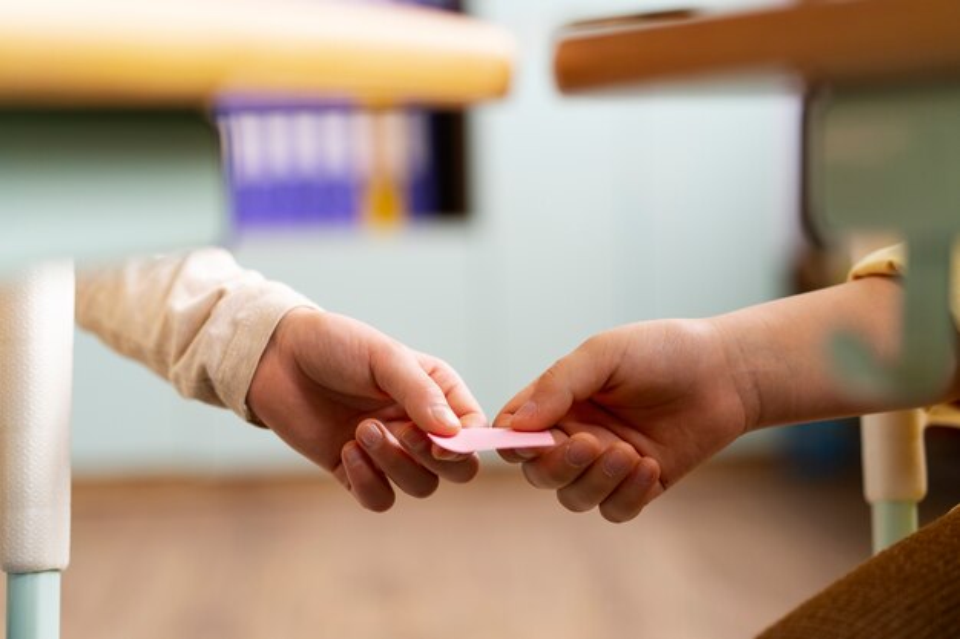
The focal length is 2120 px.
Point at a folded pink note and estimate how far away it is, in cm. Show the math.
Location: (493, 439)
Opposite edges: (433, 440), (552, 437)
Apparent size = √((552 - 433)² + (440 - 437)²) = 119 px
True size ≈ 6.3 cm
Depth = focal length · true size / apparent size = 2120 · 6.3 / 119 = 112.2 cm
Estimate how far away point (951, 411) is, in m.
1.282
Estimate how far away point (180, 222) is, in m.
0.795
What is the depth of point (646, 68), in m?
0.842
